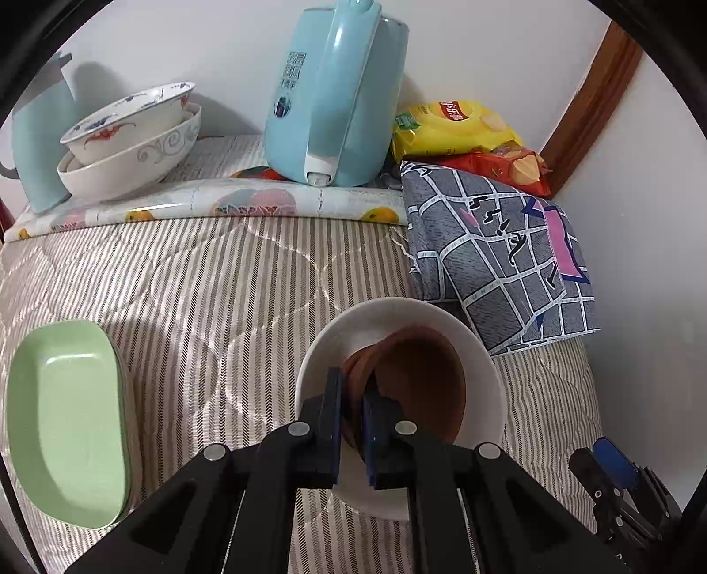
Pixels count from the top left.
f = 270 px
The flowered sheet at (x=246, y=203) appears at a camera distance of 22.1 cm.
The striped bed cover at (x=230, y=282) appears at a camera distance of 20.3 cm.
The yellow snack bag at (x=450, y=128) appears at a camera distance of 26.6 cm.
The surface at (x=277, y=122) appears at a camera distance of 22.1 cm.
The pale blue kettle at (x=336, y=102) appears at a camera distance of 14.7 cm.
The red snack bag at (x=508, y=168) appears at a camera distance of 25.5 cm.
